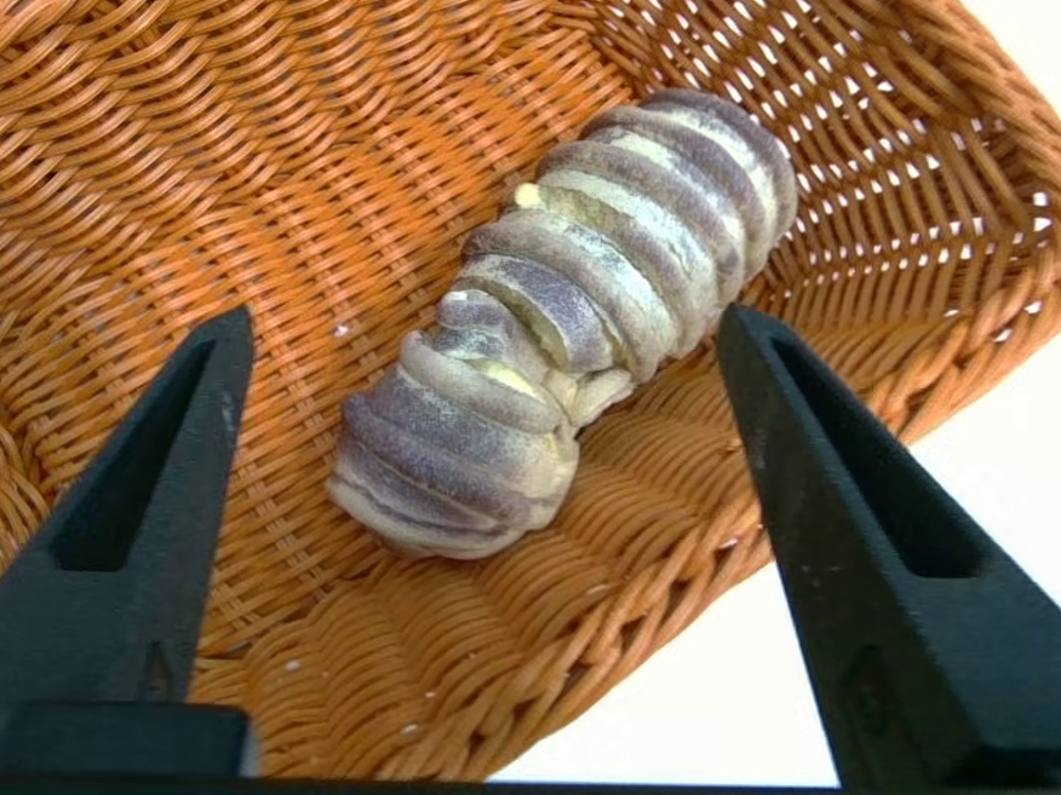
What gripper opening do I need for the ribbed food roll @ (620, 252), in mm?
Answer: 59 millimetres
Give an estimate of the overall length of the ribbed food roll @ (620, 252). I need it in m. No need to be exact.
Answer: 0.15 metres
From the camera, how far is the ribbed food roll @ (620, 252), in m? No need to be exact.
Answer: 0.20 metres
